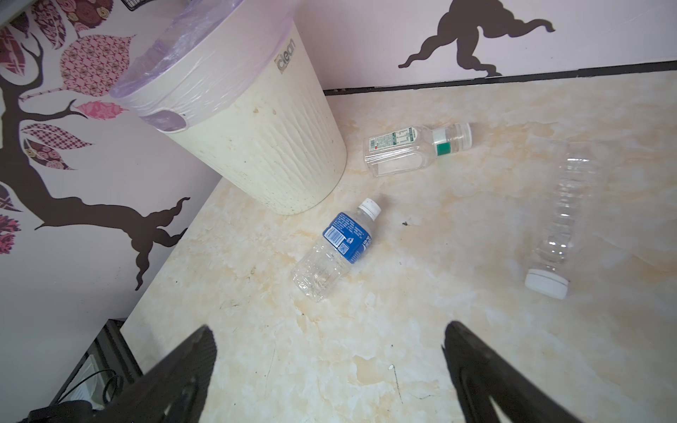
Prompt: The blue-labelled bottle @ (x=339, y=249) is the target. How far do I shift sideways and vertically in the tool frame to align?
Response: The gripper should go 1.7 cm to the right and 11.7 cm down.

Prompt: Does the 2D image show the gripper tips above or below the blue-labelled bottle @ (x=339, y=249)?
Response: In the 2D image, the gripper tips are below the blue-labelled bottle @ (x=339, y=249).

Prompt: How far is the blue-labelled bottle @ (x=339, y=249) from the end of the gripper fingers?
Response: 23.7 cm away.

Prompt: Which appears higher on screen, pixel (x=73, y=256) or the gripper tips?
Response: In the frame, pixel (x=73, y=256) appears higher than the gripper tips.

